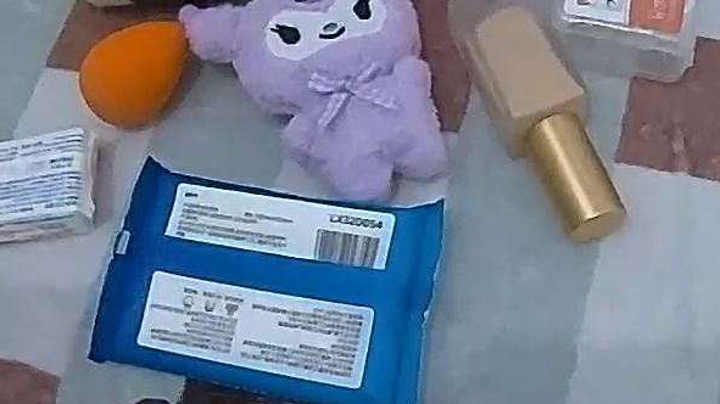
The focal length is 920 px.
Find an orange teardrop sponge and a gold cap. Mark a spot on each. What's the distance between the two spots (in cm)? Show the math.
Orange teardrop sponge: pixel (129, 76), depth: about 35.2 cm
Gold cap: pixel (590, 207), depth: about 32.5 cm
Gap in the image plane: about 18.9 cm
Depth gap = 35.2 - 32.5 = 2.7 cm
Straight-line distance = sqrt(gap in the image plane^2 + depth gap^2) = sqrt(18.9^2 + 2.7^2) = 19.1 cm
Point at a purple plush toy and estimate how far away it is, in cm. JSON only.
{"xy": [325, 48], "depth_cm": 34.2}
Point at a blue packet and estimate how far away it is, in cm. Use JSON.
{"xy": [251, 290], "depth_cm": 32.9}
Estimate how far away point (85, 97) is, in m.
0.35
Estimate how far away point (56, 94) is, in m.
0.38
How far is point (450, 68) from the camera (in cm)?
37.9
